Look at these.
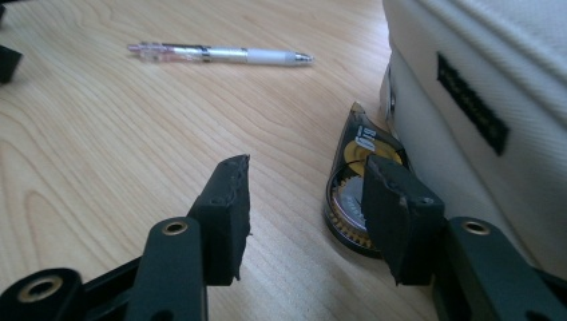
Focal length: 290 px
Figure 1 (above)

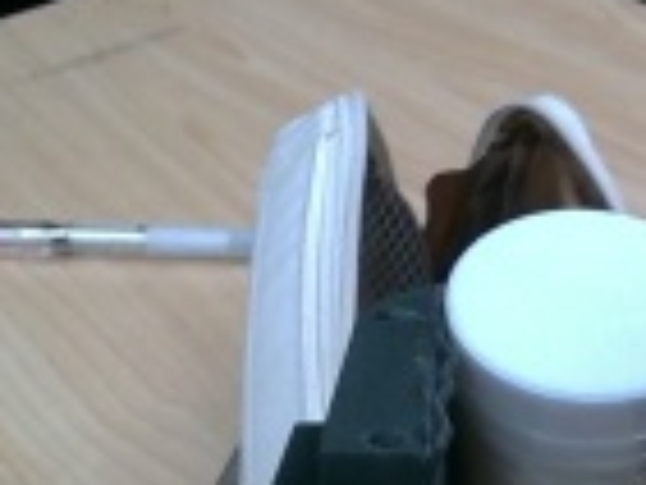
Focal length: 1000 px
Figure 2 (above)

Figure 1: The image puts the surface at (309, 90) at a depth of 216 mm.
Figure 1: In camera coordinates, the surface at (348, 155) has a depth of 152 mm.
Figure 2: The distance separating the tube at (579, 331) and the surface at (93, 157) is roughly 386 mm.
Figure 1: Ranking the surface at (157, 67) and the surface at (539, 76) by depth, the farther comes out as the surface at (157, 67).
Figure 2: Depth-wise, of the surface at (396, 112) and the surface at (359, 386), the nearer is the surface at (359, 386).
